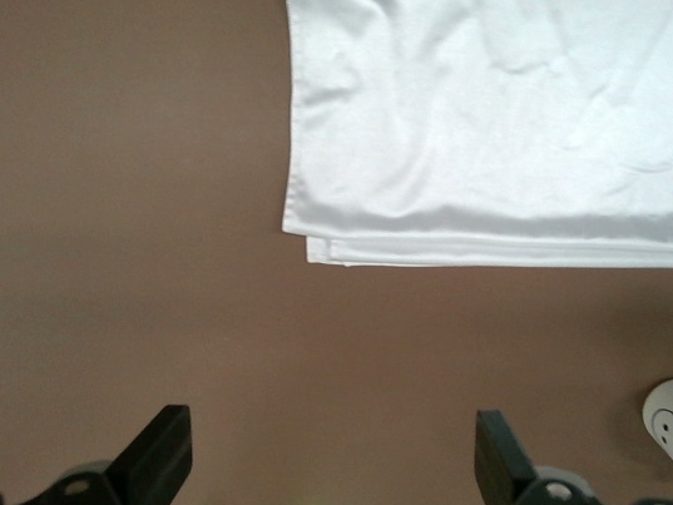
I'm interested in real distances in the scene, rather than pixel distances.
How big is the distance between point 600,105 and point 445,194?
193 millimetres

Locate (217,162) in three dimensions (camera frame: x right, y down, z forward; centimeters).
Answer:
(-14.1, -10.8, 58.7)

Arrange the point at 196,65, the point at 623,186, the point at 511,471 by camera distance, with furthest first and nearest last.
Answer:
the point at 196,65
the point at 623,186
the point at 511,471

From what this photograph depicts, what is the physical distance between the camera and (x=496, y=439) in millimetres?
127

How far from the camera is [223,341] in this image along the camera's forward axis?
62.5 cm

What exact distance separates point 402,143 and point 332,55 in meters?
0.125

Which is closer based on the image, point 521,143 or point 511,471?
point 511,471

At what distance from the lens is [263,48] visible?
1.824 feet

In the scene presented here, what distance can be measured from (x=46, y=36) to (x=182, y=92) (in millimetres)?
177

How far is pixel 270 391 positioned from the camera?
0.627 metres

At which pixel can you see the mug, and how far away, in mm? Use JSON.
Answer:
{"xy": [671, 410], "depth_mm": 507}

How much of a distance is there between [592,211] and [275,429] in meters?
0.470

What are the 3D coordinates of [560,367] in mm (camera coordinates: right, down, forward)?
(268, 138, 565)

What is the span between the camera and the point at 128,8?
57.1 cm

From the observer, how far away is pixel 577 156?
1.706 feet

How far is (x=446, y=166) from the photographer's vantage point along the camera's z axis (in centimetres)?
54.2

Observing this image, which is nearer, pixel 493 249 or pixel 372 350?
pixel 493 249

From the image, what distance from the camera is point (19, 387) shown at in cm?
68.0
